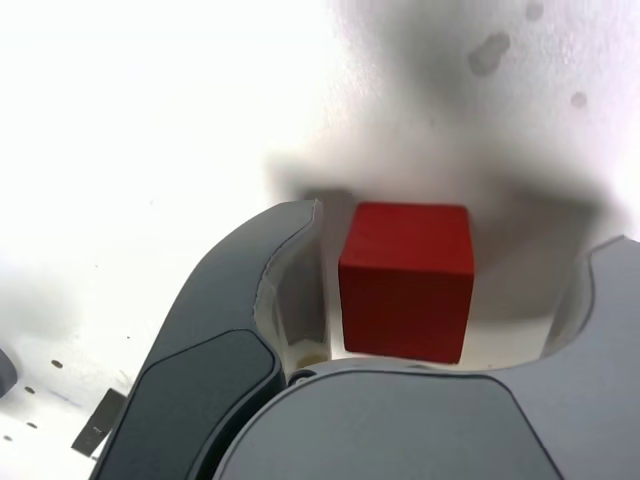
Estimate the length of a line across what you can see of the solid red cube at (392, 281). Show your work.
True size ≈ 3.9 cm
Edges: (339, 280), (472, 284)
Apparent size = √((472 − 339)² + (284 − 280)²) = 133 px
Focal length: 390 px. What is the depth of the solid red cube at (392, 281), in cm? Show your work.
Distance from the camera = focal length × true size ÷ apparent size = 390 × 3.9 ÷ 133 = 11.4 cm
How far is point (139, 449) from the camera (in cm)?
5.8
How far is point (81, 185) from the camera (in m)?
0.179
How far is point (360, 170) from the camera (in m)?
0.143
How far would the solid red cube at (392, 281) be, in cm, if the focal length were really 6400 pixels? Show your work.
Distance from the camera = focal length × true size ÷ apparent size = 6400 × 3.9 ÷ 133 = 187.7 cm
